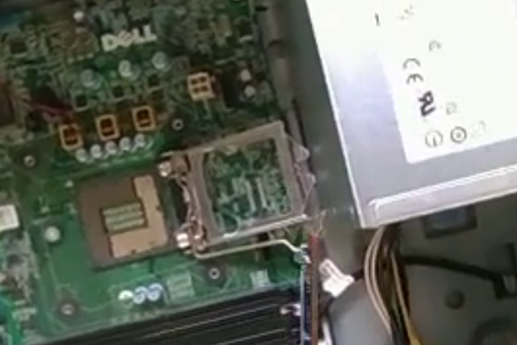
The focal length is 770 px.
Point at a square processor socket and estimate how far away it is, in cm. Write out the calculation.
Pixel: (121, 207)
Edge pixels: (82, 226), (163, 206)
Size in the image = sqrt((163 - 82)^2 + (226 - 206)^2) = 83 px
Actual size ≈ 4.1 cm
Distance from the camera = focal length * actual size / size in the image = 770 * 4.1 / 83 = 38.0 cm
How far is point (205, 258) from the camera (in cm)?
37.6
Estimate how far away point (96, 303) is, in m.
0.38
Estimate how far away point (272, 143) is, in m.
0.37
